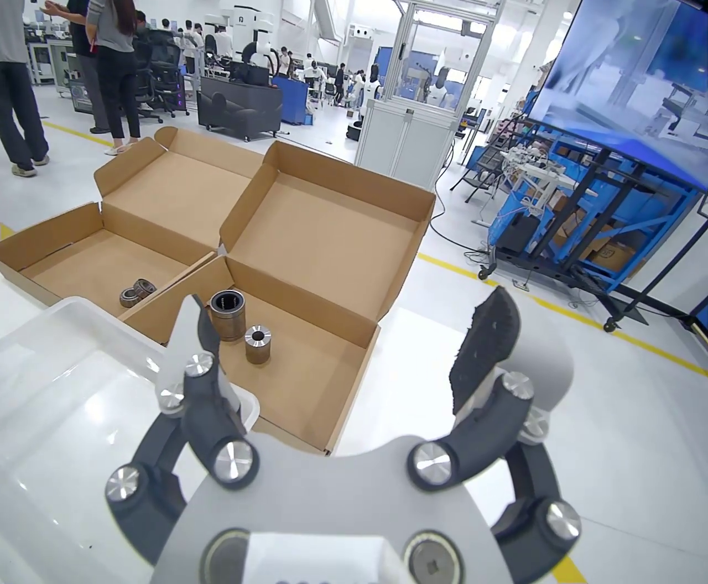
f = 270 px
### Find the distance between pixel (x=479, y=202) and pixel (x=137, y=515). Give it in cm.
428 centimeters

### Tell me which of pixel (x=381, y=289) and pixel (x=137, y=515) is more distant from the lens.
pixel (x=381, y=289)

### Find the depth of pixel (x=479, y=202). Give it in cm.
367 centimeters

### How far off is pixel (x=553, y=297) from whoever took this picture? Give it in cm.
215 centimeters

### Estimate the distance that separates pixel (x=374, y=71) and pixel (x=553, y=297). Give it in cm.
510 centimeters

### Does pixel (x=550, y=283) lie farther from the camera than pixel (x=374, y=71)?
nope

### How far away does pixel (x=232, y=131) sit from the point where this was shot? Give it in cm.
359 centimeters

